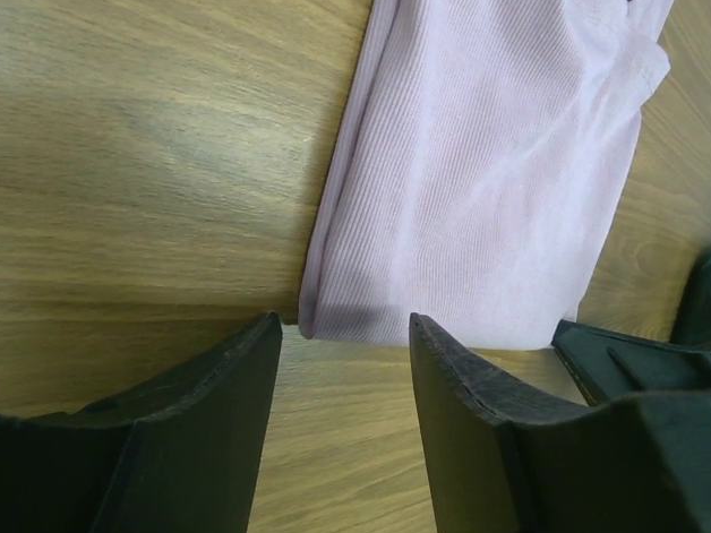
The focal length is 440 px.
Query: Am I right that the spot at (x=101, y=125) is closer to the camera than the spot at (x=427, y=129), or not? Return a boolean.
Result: True
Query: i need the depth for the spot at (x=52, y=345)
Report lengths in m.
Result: 0.112
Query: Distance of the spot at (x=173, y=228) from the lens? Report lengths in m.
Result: 0.125
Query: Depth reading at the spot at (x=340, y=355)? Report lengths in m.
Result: 0.176
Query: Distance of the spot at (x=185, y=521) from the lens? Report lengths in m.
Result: 0.075
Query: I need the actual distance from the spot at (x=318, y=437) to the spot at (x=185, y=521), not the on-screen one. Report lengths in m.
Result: 0.107
